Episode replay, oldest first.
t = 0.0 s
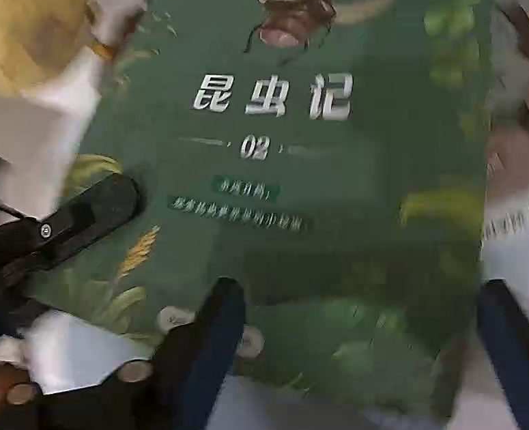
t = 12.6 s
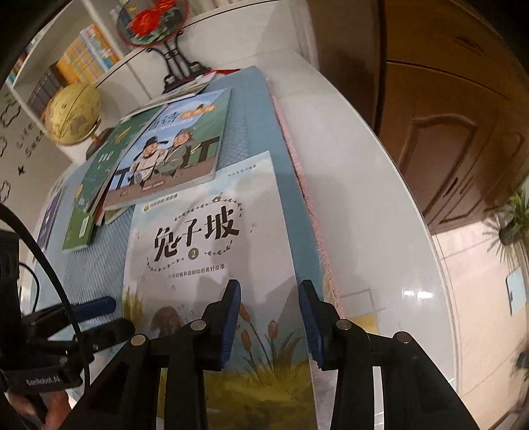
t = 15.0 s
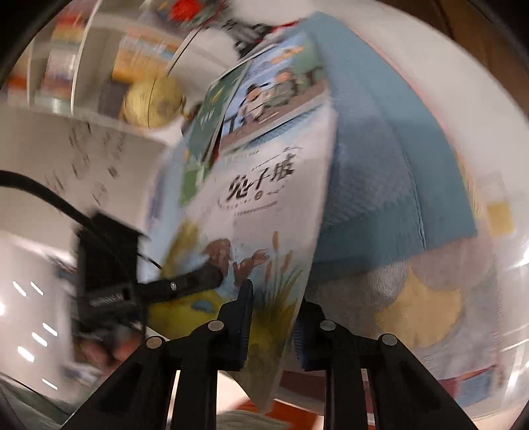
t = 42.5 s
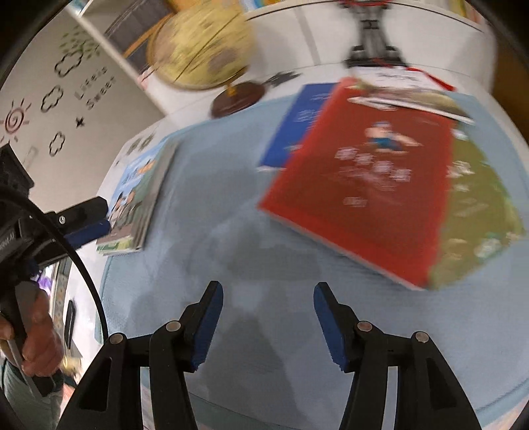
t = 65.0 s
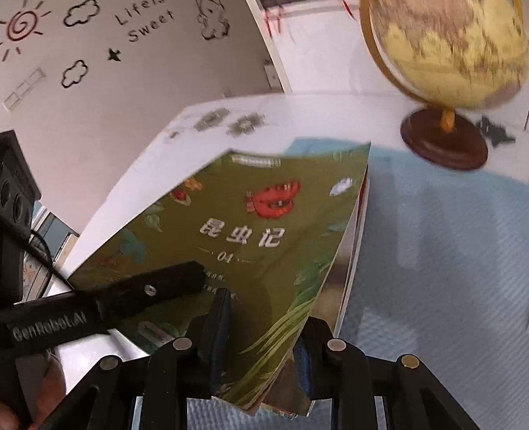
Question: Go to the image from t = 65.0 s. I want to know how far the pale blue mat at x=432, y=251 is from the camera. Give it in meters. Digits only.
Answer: 0.184

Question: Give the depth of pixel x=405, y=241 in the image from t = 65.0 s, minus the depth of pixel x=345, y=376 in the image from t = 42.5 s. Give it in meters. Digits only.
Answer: 0.072

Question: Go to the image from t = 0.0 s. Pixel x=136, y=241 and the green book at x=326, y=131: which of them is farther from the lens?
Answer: pixel x=136, y=241

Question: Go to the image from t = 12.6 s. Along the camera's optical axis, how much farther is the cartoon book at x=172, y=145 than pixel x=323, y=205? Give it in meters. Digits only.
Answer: 0.063

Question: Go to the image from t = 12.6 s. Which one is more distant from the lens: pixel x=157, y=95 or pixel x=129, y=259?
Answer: pixel x=157, y=95

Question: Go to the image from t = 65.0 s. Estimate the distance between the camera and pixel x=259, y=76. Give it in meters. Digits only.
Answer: 2.115

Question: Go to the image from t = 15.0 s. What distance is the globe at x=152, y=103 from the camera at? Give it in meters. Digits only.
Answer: 0.428

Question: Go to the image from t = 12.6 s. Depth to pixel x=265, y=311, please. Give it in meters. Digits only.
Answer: 0.131

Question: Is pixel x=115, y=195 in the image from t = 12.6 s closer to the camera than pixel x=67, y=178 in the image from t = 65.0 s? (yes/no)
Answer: Yes

